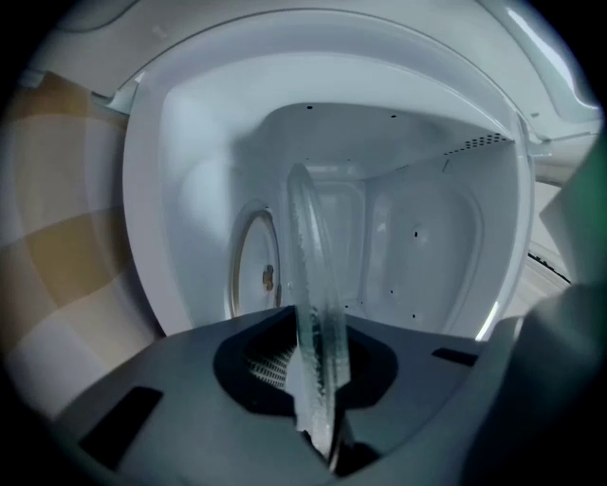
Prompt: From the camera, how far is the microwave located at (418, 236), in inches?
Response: 6.2 inches.

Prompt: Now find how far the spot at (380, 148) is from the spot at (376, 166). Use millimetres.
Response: 60 millimetres.

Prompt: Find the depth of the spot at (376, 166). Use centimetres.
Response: 17.9 centimetres.

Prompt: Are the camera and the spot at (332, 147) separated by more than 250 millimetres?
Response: Nope.

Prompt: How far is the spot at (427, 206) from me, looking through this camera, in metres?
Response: 0.129 metres.

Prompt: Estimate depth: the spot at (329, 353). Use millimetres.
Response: 69 millimetres.

